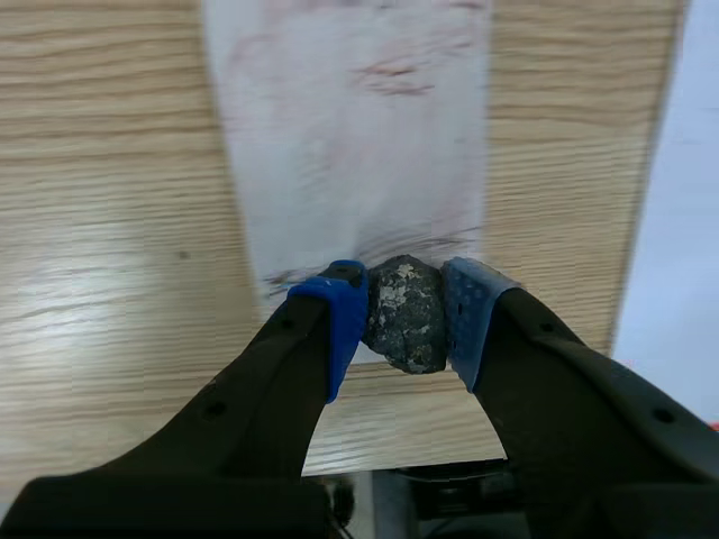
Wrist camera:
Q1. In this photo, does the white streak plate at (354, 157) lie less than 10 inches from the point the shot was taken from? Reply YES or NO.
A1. YES

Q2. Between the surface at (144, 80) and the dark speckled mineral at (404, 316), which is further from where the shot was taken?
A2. the dark speckled mineral at (404, 316)

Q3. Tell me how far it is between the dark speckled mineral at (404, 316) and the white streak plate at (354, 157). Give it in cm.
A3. about 4.6 centimeters

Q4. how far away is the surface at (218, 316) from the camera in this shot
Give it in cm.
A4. about 13.2 centimeters

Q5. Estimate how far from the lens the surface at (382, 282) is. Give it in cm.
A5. about 12.8 centimeters

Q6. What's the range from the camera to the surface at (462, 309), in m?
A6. about 0.118 meters

